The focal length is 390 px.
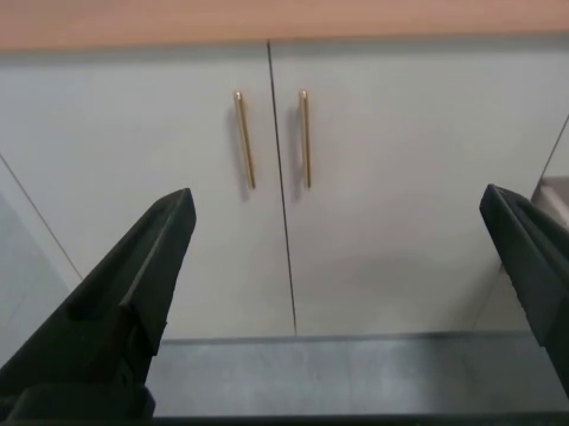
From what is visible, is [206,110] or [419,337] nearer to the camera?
[206,110]

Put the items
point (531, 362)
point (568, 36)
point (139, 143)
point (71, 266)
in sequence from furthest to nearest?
1. point (531, 362)
2. point (71, 266)
3. point (139, 143)
4. point (568, 36)

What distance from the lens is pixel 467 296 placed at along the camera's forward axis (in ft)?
2.523

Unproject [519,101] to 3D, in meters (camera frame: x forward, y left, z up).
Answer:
(0.487, -0.309, 0.148)

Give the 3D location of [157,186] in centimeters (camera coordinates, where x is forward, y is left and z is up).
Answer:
(60.1, 19.4, 4.0)

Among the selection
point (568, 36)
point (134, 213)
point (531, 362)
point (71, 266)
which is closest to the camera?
point (568, 36)

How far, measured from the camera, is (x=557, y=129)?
0.513 meters

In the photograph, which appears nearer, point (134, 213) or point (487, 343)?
point (134, 213)

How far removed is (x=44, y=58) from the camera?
0.477 meters

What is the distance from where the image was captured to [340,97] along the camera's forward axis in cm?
49.4

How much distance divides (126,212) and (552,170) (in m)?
0.672

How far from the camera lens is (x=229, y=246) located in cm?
68.5

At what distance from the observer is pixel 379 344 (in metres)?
0.951

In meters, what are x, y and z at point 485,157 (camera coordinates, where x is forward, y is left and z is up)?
(0.549, -0.295, 0.081)

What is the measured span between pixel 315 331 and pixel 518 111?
600 mm

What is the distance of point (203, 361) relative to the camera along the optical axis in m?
0.952

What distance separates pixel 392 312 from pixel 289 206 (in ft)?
1.219

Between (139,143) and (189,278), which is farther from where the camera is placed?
(189,278)

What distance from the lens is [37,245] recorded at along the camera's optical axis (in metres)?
0.698

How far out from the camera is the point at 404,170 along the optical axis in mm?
569

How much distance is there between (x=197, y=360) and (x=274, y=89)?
2.383 feet

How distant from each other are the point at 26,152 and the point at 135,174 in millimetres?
150

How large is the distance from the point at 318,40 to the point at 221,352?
2.565ft
